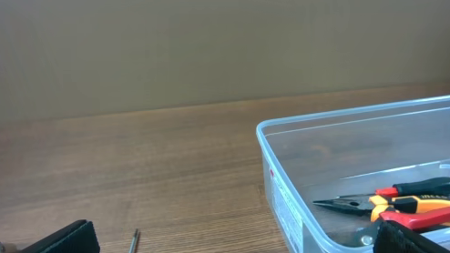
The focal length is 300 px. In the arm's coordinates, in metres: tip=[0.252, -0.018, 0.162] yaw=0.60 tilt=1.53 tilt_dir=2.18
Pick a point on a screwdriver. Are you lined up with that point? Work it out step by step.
Screwdriver: at (441, 185)
Going straight down, the gripper lands: below the image
Gap right in the image ~ 0.230 m
Gap up in the image ~ 0.201 m
Image right, in the arm's axes = (cos(yaw), sin(yaw)) = (cos(0.60), sin(0.60)) = (0.825, 0.565)
Image up, in the arm's axes = (-sin(yaw), cos(yaw)) = (-0.565, 0.825)
Move = gap right * image right + gap up * image up = 0.230 * (0.825, 0.565) + 0.201 * (-0.565, 0.825) = (0.076, 0.296) m
Target = tip + move = (0.252, -0.018) + (0.076, 0.296) = (0.328, 0.278) m
Length of the move = sqrt(0.076**2 + 0.296**2) = 0.306 m
Lined up (within 0.02 m)? 0.306 >= 0.02, so no
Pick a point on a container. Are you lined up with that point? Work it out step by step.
Container: at (350, 151)
Going straight down, the gripper lands: below the image
Gap right in the image ~ 0.136 m
Gap up in the image ~ 0.248 m
Image right, in the arm's axes = (cos(yaw), sin(yaw)) = (cos(0.60), sin(0.60)) = (0.825, 0.565)
Image up, in the arm's axes = (-sin(yaw), cos(yaw)) = (-0.565, 0.825)
Move = gap right * image right + gap up * image up = 0.136 * (0.825, 0.565) + 0.248 * (-0.565, 0.825) = (-0.028, 0.281) m
Target = tip + move = (0.252, -0.018) + (-0.028, 0.281) = (0.224, 0.263) m
Length of the move = sqrt((-0.028)**2 + 0.281**2) = 0.282 m
Lined up (within 0.02 m)? 0.282 >= 0.02, so no
